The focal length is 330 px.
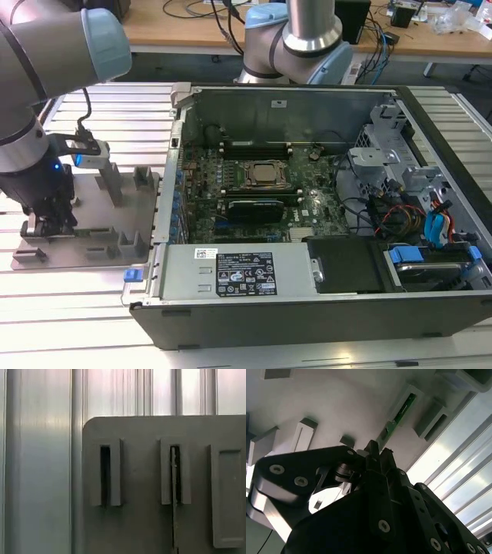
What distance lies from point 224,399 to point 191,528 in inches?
3.17

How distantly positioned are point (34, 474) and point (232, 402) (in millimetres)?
128

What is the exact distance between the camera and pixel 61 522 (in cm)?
20.0

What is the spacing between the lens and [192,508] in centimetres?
18.5

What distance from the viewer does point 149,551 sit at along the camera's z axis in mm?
188

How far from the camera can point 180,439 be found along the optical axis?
173 millimetres

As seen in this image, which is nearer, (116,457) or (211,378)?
(116,457)

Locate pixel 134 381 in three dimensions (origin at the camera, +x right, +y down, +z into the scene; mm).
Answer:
(8, -49, 199)

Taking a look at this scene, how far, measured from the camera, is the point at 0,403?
0.205 metres

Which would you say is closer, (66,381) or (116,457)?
(116,457)

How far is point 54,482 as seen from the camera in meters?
0.201

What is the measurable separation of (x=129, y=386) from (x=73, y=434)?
0.148ft

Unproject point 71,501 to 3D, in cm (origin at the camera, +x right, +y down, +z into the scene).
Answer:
(-3.0, 2.4, 20.0)

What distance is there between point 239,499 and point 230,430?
4.0 centimetres

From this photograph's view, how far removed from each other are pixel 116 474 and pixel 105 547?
48mm

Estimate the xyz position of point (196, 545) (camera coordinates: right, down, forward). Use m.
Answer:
(0.043, 0.048, 0.185)

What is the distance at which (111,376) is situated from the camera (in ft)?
0.656

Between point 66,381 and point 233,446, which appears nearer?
point 233,446

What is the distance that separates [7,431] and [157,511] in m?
0.103

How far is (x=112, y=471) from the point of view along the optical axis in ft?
0.558

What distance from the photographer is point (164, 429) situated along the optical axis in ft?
0.614
